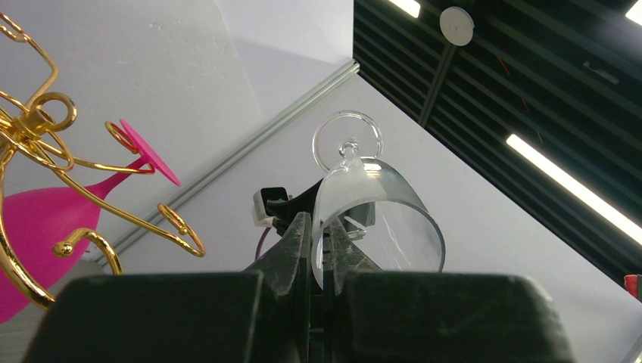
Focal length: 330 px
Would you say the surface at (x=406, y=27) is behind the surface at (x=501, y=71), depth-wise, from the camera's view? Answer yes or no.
yes
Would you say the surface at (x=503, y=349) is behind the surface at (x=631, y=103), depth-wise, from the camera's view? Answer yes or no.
no
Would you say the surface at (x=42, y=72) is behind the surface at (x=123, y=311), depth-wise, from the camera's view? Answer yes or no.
yes
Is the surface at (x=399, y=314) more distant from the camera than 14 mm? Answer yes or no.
yes
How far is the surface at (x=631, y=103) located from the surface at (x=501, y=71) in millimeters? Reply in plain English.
It comes to 583 mm.
